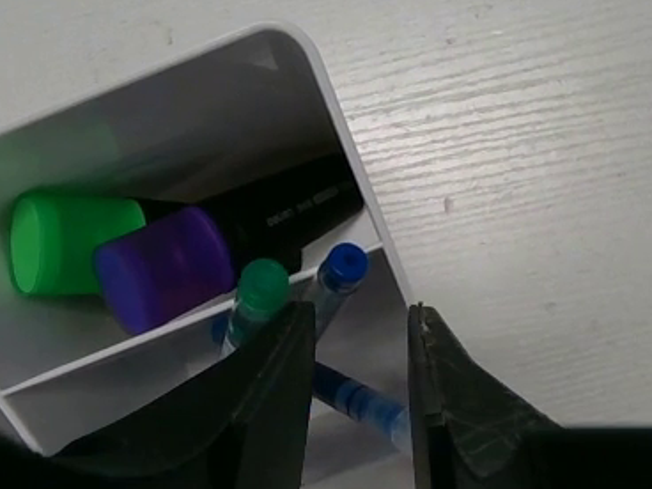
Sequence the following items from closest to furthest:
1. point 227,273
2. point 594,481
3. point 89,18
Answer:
1. point 594,481
2. point 227,273
3. point 89,18

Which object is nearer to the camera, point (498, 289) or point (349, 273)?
point (349, 273)

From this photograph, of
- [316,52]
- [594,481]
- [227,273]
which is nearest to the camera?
[594,481]

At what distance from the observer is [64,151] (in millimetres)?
161

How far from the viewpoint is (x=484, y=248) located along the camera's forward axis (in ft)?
0.859

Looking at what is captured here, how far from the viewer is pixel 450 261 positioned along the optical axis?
0.263 m

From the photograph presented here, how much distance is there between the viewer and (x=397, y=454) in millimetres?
262

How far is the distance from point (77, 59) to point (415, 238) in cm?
15.1

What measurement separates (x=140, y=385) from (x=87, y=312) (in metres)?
0.033

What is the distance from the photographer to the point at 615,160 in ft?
0.842

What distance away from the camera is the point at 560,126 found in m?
0.259

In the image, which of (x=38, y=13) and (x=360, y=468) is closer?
(x=360, y=468)

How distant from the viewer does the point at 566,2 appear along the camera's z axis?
0.260m

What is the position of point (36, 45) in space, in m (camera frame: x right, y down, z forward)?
(-0.114, -0.079, 0.284)

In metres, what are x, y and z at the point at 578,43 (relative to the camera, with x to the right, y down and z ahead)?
(0.097, -0.077, 0.259)

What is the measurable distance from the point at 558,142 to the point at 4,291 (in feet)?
0.635

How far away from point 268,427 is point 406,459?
17.6cm

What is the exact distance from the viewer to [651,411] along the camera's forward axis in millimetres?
253

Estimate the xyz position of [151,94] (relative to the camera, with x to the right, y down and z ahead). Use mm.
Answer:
(-35, -31, 145)

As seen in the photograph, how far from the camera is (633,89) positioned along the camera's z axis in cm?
25.6

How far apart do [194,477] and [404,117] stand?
0.713ft

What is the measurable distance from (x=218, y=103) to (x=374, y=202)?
1.74 inches

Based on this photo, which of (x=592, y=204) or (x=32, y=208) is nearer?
(x=32, y=208)
